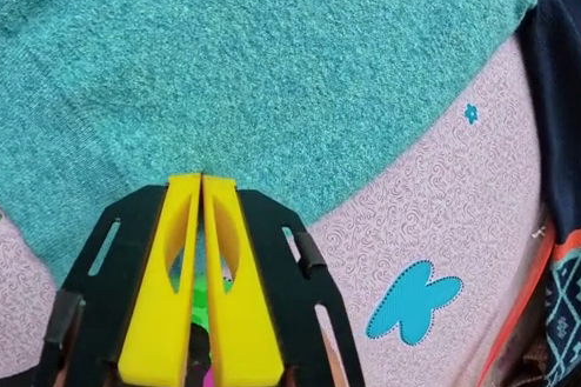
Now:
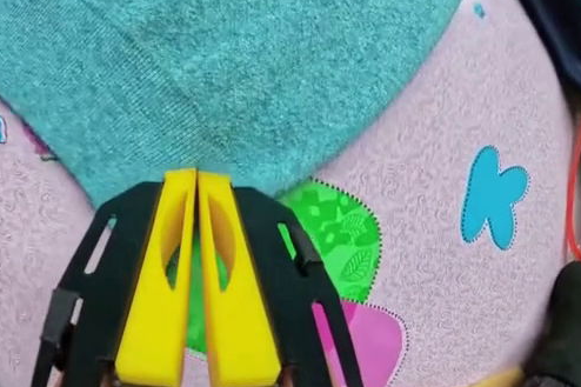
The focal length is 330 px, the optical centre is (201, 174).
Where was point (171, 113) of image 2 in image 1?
[104, 186]
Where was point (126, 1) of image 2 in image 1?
[73, 58]
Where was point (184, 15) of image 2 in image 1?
[131, 86]
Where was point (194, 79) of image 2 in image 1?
[132, 157]
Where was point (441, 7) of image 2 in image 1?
[434, 103]
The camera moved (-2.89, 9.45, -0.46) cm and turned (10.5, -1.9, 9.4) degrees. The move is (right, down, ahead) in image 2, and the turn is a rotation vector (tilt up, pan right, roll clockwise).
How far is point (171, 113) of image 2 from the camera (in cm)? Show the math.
In image 1: (104, 186)
Lens distortion: small
Corrected for the turn = (104, 186) rotated by (-10.5, 1.9, -9.4) degrees = (122, 262)
Shift in y = 262 − 113 = 149 px
Pixels from centre = 262 − 174 = 88 px
Depth = (focal length × move down − pixels from centre × move ahead) / shift = (330 × 9.45 − 88 × (-0.46)) / 149 = (3118.5 − (-40.48)) / 149 = 3158.98 / 149 = 21.2 cm
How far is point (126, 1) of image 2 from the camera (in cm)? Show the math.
In image 1: (73, 58)
Lens distortion: too large to triangulate
Estimated depth ≈ 20.2 cm
